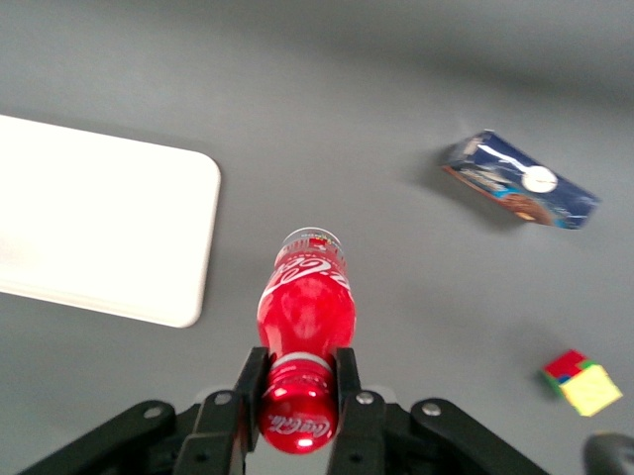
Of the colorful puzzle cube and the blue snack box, the colorful puzzle cube is less tall.
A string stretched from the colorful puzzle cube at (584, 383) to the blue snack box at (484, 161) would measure 35.9 cm.
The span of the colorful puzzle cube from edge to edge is 6.8 cm.
